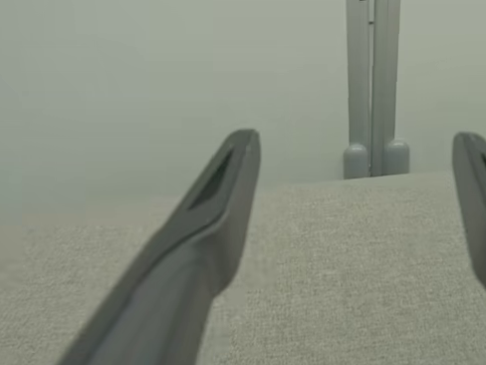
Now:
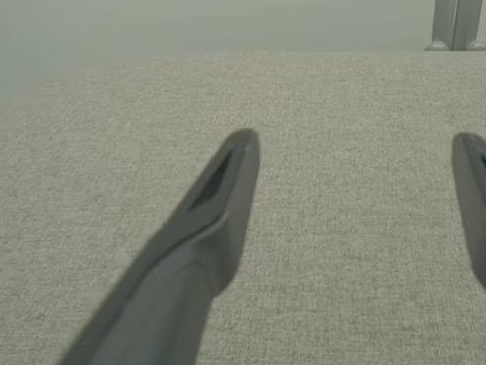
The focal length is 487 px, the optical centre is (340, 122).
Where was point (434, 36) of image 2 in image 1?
[351, 138]
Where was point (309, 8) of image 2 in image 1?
[217, 120]
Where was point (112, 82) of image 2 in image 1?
out of view
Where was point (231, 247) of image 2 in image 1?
on the gripper
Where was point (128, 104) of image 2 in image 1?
out of view
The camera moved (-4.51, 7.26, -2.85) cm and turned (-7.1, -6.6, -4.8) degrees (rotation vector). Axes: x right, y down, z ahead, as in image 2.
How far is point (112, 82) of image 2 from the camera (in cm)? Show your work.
In image 1: out of view, so can't triangulate
Depth by eye ≈ 40.7 cm
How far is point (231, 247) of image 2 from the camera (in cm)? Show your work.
In image 1: it moves with the camera, so can't triangulate
Depth by eye ≈ 8.6 cm
